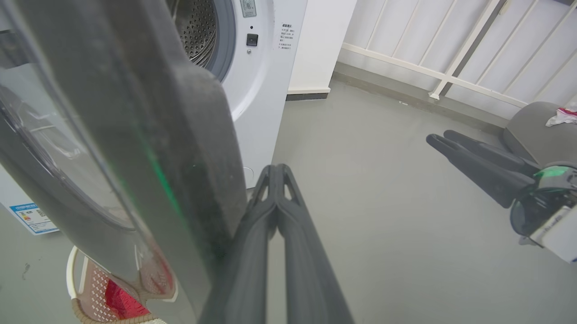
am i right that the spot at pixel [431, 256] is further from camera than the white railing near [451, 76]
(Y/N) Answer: N.
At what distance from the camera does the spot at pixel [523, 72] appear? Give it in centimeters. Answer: About 140.7 cm.
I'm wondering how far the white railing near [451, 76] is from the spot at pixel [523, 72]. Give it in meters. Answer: About 0.439 m.
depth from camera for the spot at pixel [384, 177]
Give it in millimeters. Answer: About 956 mm.
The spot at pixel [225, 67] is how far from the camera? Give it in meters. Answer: About 0.445 m.
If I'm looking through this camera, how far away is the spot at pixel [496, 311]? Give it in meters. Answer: About 0.600 m.
